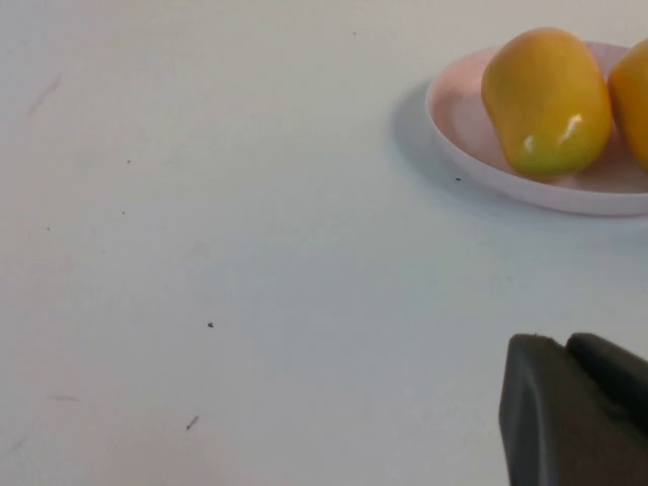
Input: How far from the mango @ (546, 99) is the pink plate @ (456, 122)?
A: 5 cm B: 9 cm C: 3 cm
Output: B
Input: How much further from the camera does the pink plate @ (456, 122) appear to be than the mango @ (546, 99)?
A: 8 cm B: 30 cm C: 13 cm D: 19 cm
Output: A
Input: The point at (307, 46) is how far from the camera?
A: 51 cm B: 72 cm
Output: A
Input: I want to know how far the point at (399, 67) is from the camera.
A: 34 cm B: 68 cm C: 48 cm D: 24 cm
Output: C
